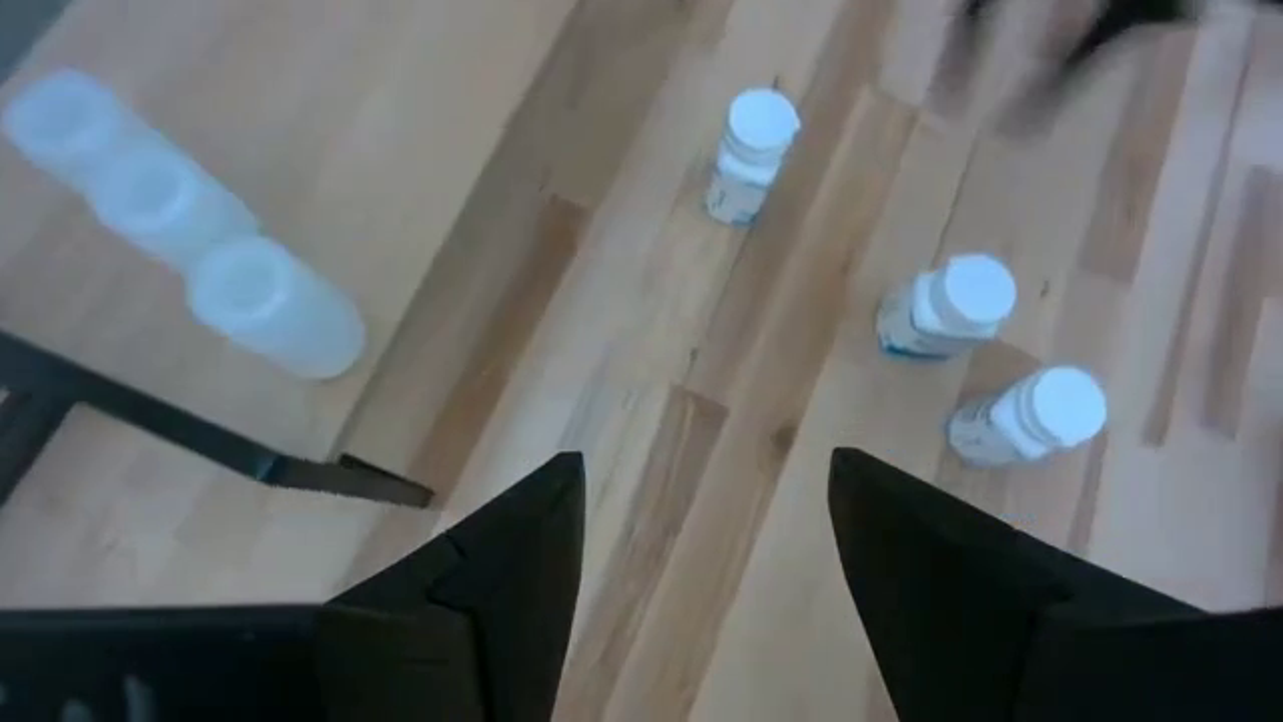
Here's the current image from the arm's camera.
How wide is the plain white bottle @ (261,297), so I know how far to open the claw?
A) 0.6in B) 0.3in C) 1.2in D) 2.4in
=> C
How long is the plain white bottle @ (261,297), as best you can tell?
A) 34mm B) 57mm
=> B
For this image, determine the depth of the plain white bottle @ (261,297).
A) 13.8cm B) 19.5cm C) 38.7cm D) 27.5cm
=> B
